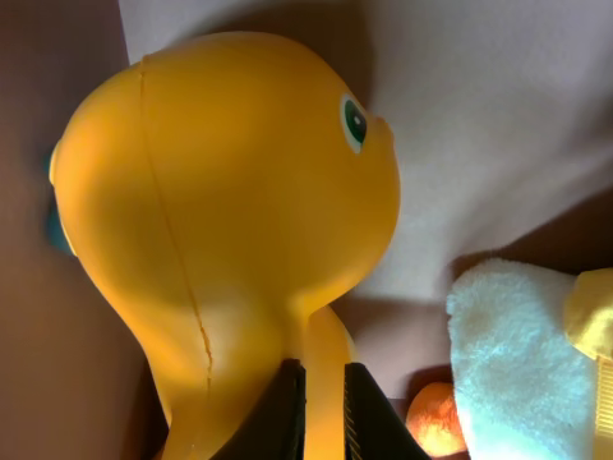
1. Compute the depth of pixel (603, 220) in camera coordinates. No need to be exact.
~12 centimeters.
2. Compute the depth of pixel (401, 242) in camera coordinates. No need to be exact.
~13 centimeters.
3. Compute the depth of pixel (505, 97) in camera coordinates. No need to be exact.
~11 centimeters.
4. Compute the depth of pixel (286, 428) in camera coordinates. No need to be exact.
~6 centimeters.
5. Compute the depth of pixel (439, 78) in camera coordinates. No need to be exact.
~11 centimeters.
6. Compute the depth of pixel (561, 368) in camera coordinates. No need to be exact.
~10 centimeters.
